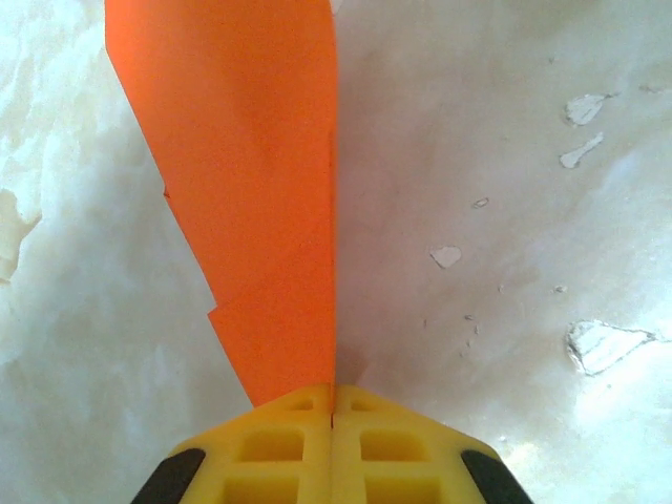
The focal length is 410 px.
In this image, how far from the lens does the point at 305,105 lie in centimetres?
11.3

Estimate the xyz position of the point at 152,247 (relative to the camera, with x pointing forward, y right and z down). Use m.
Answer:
(0.144, -0.062, -0.003)

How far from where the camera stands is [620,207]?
9.7 centimetres

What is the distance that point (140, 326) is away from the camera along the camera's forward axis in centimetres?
14.9

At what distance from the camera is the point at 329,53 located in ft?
0.375

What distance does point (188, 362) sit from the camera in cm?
14.3

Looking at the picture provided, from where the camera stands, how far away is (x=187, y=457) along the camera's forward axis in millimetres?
62

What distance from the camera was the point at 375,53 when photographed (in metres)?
0.113

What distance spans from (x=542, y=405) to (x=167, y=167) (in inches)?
5.23

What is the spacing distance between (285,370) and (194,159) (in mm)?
71

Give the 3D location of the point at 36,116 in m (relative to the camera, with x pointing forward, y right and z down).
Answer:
(0.158, -0.114, -0.054)

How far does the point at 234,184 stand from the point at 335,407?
7.3 centimetres

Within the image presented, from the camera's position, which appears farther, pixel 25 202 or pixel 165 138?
pixel 25 202

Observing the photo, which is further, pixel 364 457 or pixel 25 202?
pixel 25 202

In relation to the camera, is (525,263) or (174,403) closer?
(525,263)

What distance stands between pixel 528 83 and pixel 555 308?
0.185ft

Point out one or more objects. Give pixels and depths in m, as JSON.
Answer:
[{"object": "orange paper", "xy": [263, 189], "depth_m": 0.120}]

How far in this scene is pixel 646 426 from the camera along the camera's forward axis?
0.098m
